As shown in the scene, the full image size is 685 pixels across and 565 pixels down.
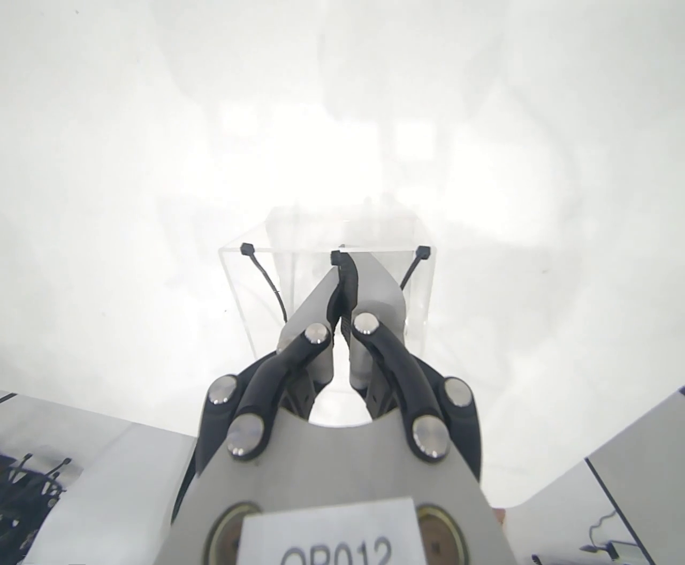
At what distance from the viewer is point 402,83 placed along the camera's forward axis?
0.102m

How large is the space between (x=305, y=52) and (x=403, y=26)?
0.132 feet

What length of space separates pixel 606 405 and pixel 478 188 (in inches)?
7.72

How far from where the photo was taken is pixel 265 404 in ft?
0.211

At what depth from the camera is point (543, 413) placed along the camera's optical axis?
189 mm

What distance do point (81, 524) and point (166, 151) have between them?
0.583m

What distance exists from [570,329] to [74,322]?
0.391 meters

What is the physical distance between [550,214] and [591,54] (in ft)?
0.203

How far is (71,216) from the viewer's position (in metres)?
0.159

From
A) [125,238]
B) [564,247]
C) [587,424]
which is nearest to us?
[564,247]

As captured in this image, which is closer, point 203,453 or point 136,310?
point 203,453

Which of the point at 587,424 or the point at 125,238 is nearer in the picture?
the point at 125,238

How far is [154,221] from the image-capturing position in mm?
152

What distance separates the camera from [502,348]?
16.4 centimetres

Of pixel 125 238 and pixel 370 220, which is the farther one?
pixel 125 238

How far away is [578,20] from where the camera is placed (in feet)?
0.283

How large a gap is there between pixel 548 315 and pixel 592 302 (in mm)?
22

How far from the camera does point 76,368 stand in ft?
0.816

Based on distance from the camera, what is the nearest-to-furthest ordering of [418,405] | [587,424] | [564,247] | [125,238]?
[418,405], [564,247], [125,238], [587,424]

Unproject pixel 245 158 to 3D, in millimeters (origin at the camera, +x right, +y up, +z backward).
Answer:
(-53, 58, -125)

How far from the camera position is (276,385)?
67 millimetres

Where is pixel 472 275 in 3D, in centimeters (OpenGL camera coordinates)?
(7.4, -0.3, -14.1)

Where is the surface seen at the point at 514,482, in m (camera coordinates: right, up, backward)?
(0.167, -0.213, -0.240)
